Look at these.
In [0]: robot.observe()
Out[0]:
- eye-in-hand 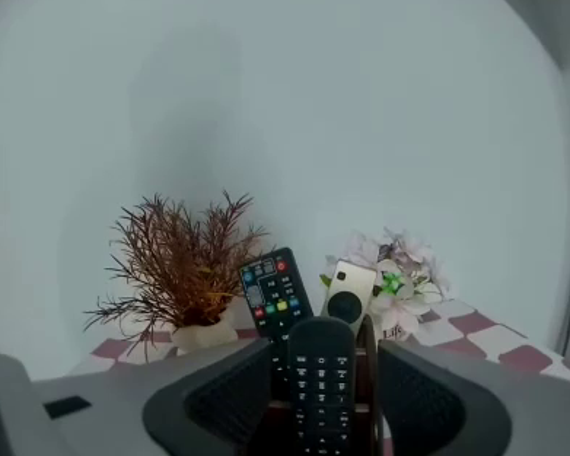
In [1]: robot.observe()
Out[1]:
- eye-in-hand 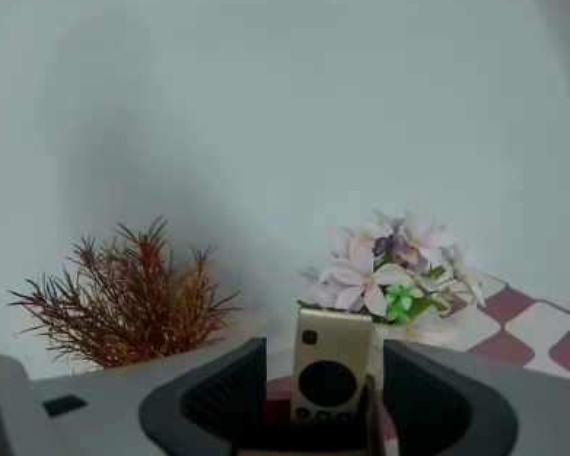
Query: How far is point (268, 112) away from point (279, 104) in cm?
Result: 1.8
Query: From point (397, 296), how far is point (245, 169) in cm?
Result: 23.0
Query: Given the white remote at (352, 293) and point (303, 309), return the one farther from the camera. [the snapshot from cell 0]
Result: white remote at (352, 293)
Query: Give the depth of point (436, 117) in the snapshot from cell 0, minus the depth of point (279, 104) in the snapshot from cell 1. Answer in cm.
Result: 11.1
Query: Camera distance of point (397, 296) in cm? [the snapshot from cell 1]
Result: 16.5
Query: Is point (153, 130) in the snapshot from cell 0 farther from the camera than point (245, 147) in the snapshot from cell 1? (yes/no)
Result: yes
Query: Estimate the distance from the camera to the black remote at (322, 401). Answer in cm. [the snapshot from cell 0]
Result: 12.0
